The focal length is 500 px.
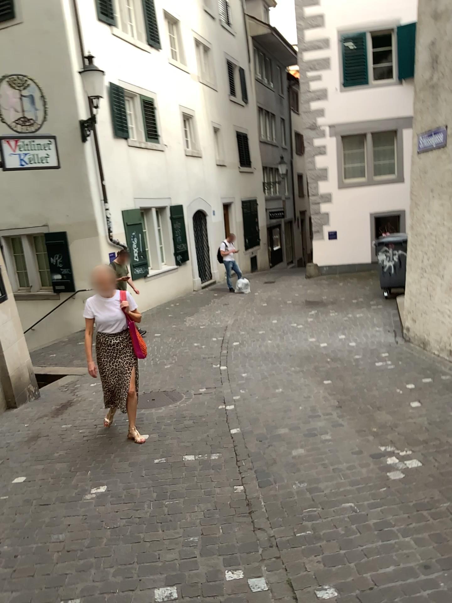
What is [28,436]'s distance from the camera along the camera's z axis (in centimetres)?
486

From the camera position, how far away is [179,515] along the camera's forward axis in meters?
3.08

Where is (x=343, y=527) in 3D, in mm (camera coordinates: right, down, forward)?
(642, 1251, 2762)

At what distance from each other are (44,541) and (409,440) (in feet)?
8.58

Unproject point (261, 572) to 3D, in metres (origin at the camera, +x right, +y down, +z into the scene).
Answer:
(0.17, 1.34, 2.47)

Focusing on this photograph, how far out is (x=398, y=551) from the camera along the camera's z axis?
8.16ft

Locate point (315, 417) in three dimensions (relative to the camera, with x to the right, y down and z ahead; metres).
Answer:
(0.81, 1.07, 4.61)

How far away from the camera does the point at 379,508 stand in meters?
2.90

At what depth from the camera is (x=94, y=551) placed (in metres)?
2.76

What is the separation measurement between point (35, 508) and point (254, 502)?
4.77 feet

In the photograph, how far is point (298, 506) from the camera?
3.06 m

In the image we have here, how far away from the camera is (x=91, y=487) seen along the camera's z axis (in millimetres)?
3578

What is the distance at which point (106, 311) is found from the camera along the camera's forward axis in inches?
176

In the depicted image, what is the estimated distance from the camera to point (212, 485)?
3.49m
